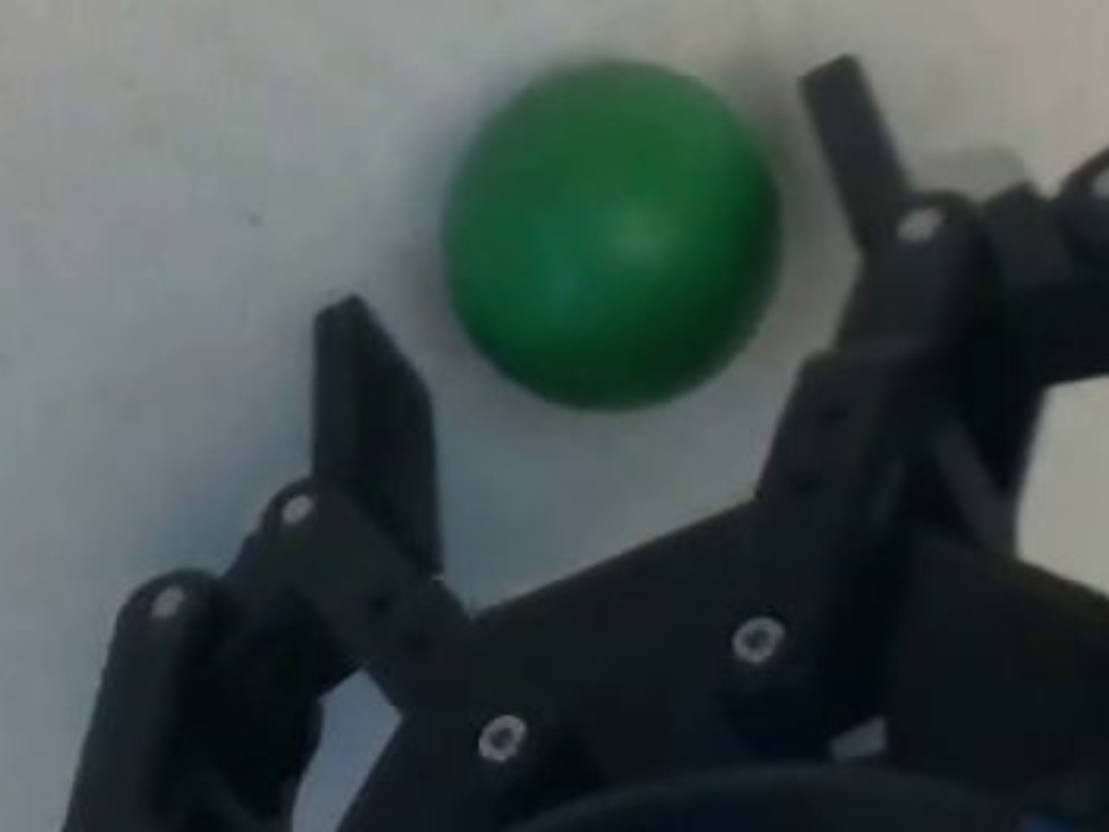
Q1. Determine whether the ball is wider than 0.072 m.
A1. no

Q2. What depth would a depth sensor at the camera report for the ball? Measure in metres.
A2. Estimated at 0.235 m.

